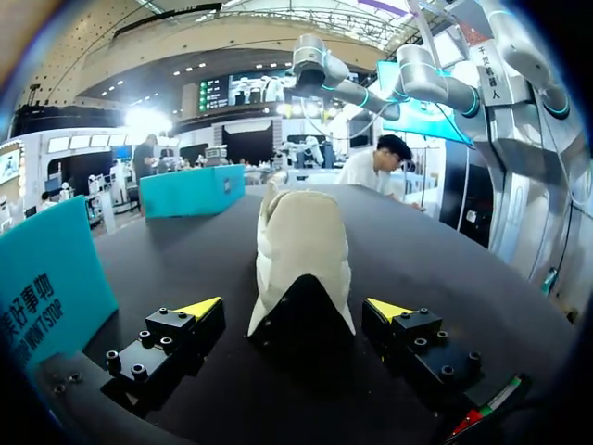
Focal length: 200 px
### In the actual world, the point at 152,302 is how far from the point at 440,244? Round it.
About 20 inches

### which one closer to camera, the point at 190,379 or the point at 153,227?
The point at 190,379

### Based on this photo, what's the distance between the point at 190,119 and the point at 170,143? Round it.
About 43 inches

